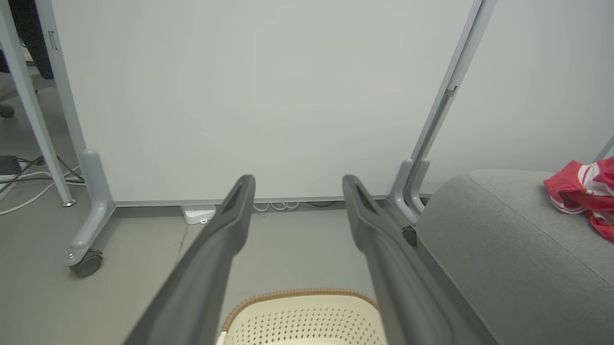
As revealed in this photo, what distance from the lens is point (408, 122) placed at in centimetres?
75.2

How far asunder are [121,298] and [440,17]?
103.3 cm

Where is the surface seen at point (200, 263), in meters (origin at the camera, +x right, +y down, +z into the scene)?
(-0.030, 0.028, 0.066)

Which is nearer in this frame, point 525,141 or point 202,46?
point 202,46

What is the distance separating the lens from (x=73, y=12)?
432 millimetres

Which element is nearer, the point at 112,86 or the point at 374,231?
the point at 374,231

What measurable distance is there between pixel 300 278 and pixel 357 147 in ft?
1.382

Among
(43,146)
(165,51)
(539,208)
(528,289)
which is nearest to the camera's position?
(528,289)

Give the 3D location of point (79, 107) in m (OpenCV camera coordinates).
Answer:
(-0.517, -0.132, 0.519)

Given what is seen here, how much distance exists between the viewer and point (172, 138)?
604mm

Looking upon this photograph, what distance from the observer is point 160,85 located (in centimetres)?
53.5

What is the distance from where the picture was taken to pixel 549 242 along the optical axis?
384 millimetres

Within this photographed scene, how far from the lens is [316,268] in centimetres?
66.3

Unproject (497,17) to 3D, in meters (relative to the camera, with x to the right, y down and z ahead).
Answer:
(0.544, -0.417, 0.636)

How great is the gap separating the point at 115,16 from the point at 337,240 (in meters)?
0.796

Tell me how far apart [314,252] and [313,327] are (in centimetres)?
24.7

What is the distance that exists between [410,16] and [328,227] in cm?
66.6

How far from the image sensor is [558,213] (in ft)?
1.381

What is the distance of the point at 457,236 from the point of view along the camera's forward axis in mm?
538

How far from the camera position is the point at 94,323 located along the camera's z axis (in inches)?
17.96

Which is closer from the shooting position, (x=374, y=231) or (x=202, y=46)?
(x=374, y=231)

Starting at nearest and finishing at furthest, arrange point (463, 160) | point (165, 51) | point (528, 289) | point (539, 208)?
point (528, 289)
point (539, 208)
point (165, 51)
point (463, 160)

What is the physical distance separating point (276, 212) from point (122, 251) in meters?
0.449
